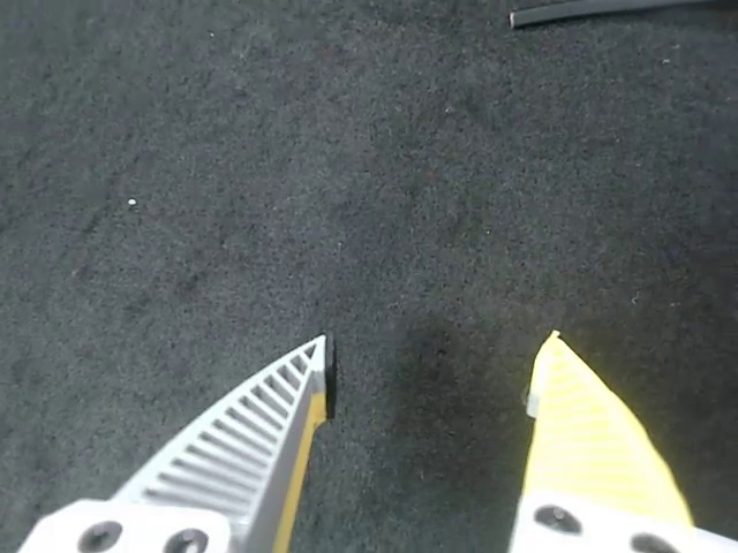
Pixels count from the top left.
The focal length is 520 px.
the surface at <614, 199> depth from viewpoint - 6.2 in
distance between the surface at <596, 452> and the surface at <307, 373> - 2.2 in
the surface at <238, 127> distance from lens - 6.7 in
